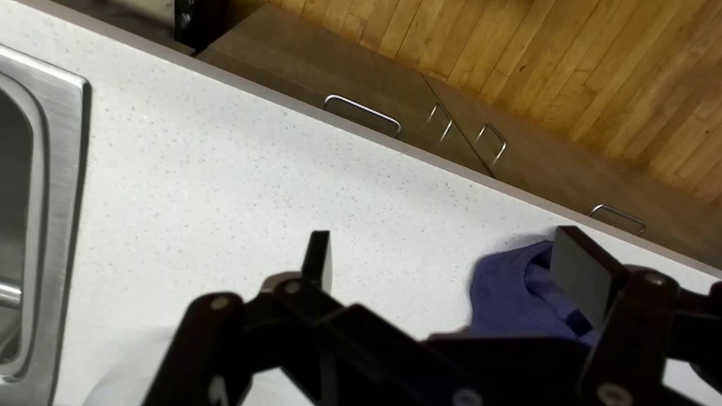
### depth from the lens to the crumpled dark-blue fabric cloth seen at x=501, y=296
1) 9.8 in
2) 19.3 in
2)

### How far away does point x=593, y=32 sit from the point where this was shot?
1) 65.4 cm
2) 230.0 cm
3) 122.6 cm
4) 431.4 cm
3)

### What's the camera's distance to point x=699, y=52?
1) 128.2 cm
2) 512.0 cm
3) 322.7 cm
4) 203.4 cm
1)

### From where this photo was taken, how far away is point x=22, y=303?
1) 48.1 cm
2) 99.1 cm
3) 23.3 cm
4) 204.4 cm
1)

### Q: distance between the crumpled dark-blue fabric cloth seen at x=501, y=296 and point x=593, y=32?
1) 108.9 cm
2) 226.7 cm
1)

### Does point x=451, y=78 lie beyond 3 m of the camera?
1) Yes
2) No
2)

